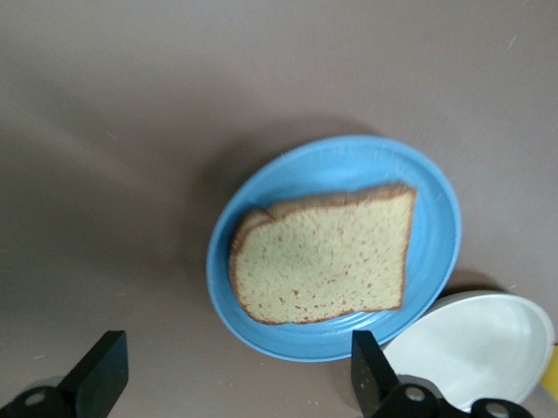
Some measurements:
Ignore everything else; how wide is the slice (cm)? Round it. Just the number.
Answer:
13
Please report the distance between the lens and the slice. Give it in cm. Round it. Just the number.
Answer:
26
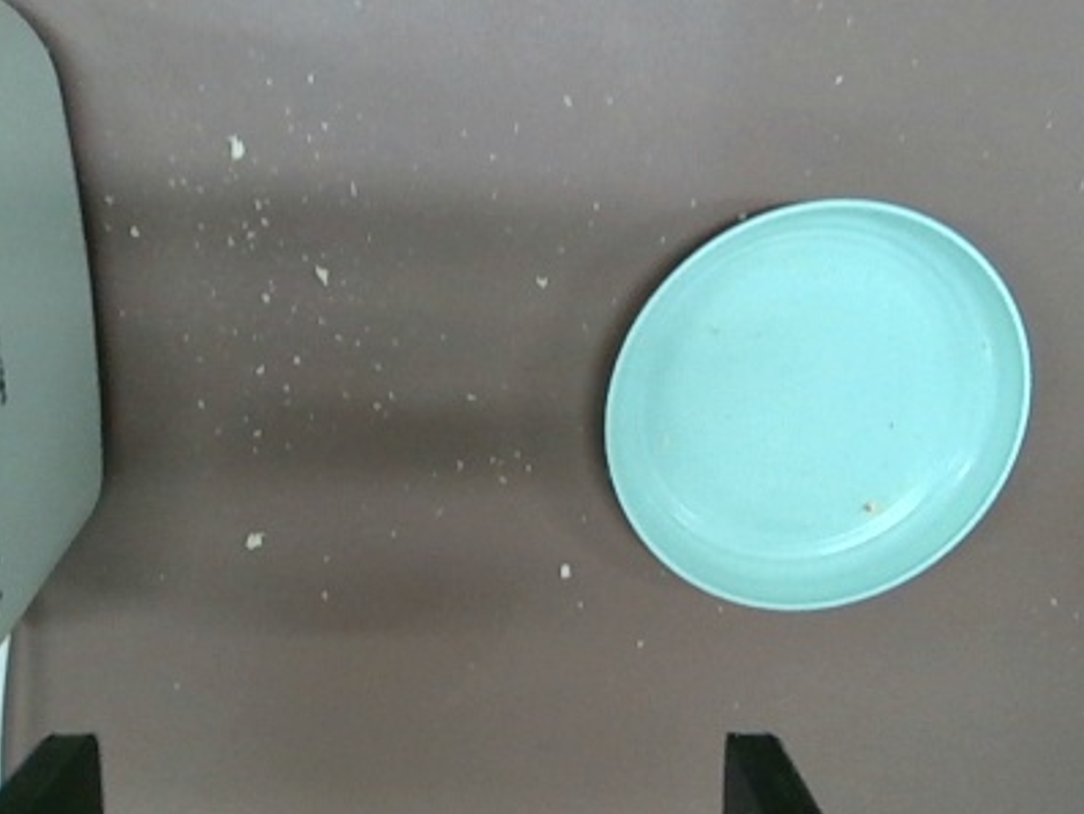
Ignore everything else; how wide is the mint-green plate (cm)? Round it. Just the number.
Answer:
20
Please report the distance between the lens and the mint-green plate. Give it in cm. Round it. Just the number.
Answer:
50
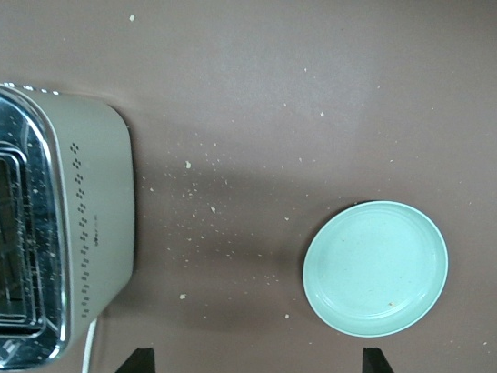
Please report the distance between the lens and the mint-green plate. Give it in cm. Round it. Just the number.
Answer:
50
